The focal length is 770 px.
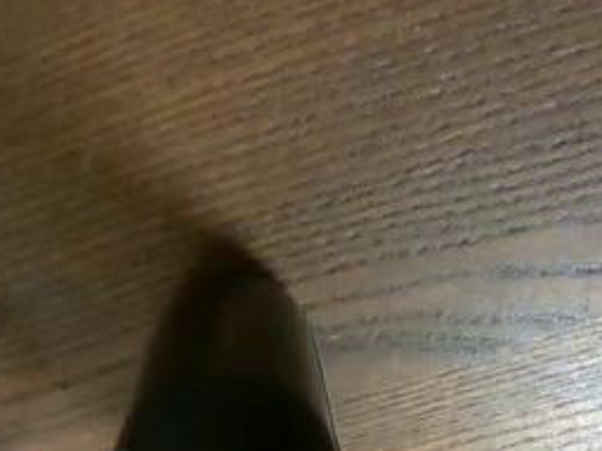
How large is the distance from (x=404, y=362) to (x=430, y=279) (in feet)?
0.060

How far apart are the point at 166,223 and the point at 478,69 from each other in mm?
65

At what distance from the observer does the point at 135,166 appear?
0.479 ft

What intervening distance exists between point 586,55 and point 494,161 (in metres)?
0.024

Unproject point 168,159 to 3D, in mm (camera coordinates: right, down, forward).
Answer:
(-26, -13, 146)

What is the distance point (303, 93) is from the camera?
14.6 cm

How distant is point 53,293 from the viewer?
0.150 m

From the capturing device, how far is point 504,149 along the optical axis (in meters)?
0.153

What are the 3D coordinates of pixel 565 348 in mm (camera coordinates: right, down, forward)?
(53, 25, 164)

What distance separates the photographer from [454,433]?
166mm

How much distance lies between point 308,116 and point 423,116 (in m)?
0.022

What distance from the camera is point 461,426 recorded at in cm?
16.6

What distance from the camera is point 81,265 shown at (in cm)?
14.9

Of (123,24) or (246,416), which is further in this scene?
(123,24)

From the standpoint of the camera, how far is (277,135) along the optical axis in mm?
147

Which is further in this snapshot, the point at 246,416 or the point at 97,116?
the point at 97,116

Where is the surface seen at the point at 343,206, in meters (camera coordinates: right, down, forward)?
(0.008, -0.003, 0.152)

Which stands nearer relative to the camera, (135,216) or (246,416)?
(246,416)

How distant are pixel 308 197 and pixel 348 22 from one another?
0.108ft

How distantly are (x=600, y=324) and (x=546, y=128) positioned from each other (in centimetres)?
4.2

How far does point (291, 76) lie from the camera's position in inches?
5.72
